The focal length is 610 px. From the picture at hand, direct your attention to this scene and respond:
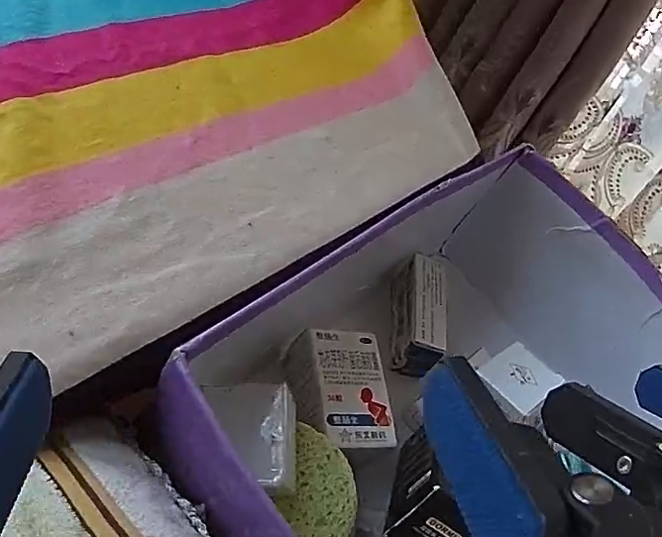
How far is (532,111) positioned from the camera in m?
0.951

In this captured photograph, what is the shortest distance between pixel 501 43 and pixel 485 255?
2.008 feet

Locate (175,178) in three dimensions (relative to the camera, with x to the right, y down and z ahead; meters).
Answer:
(-0.064, -0.037, 0.245)

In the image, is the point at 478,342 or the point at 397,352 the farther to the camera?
the point at 478,342

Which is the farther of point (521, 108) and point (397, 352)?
point (521, 108)

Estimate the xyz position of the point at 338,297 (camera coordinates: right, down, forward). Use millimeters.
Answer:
(4, 16, 330)

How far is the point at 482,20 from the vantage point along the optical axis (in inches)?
36.42

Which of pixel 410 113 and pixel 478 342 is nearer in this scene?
pixel 410 113

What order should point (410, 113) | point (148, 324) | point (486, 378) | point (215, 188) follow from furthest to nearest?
point (410, 113), point (486, 378), point (215, 188), point (148, 324)

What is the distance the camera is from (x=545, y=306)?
425mm

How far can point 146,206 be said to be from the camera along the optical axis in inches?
9.00

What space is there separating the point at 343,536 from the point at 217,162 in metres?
0.173

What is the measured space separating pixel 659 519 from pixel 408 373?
29.9cm

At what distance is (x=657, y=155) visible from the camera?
3.138ft

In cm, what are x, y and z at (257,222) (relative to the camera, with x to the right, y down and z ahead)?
(-3.0, -1.9, 25.0)

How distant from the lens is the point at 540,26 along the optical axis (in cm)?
86.6

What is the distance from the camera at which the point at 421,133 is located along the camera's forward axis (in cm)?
35.2

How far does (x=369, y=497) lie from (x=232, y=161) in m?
0.175

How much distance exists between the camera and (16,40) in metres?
0.252

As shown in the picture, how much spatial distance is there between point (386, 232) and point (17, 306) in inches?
6.75

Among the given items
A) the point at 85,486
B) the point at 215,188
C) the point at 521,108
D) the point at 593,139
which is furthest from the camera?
the point at 593,139

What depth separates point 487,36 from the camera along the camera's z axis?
3.071 feet

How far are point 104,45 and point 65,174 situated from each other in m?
0.098
